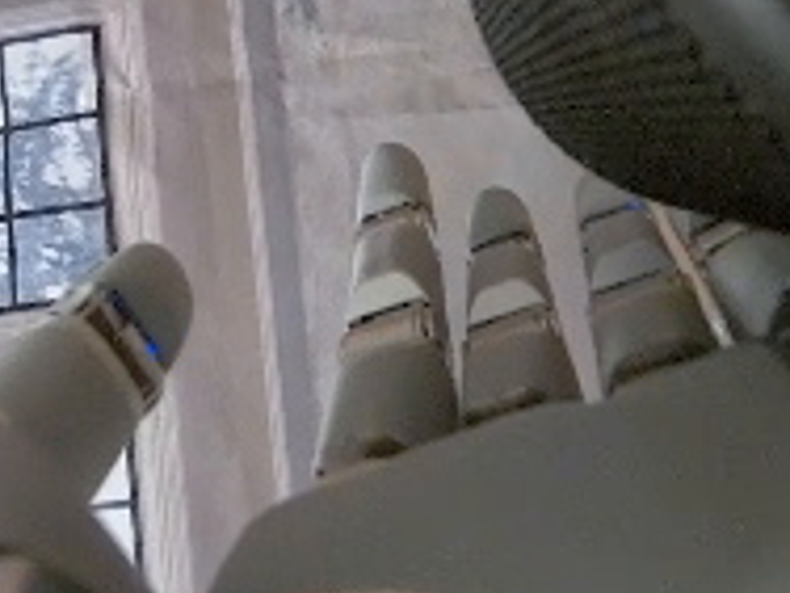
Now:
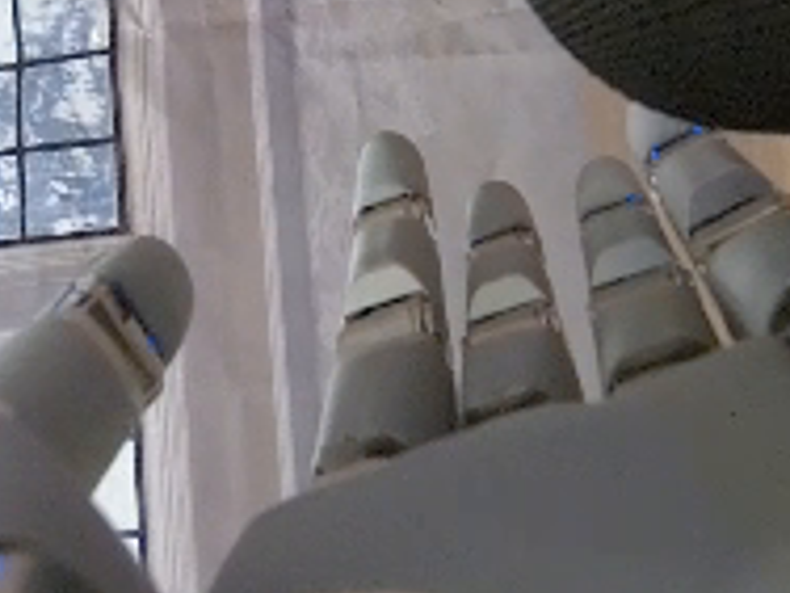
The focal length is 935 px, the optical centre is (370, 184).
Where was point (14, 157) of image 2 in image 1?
[3, 224]
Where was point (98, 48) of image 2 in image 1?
[86, 111]
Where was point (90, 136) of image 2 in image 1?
[79, 200]
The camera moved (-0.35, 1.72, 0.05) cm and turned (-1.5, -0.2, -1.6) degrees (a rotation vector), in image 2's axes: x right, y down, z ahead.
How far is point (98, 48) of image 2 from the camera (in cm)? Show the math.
Same point in image 1: (86, 111)
Lens distortion: small, but non-square pixels can throw off triangulation
Depth ≈ 63.2 cm
